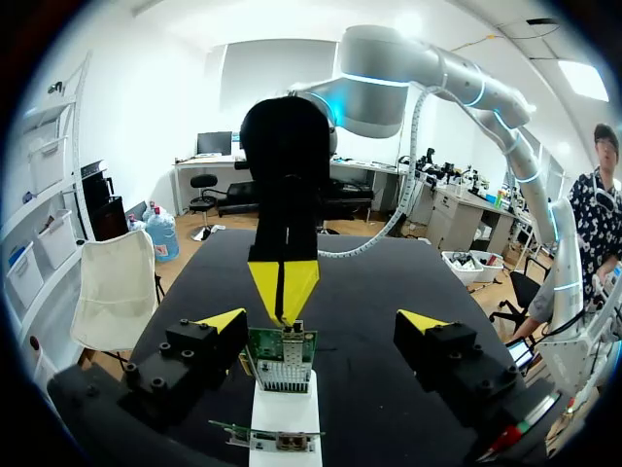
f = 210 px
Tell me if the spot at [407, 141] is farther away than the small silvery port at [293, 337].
yes
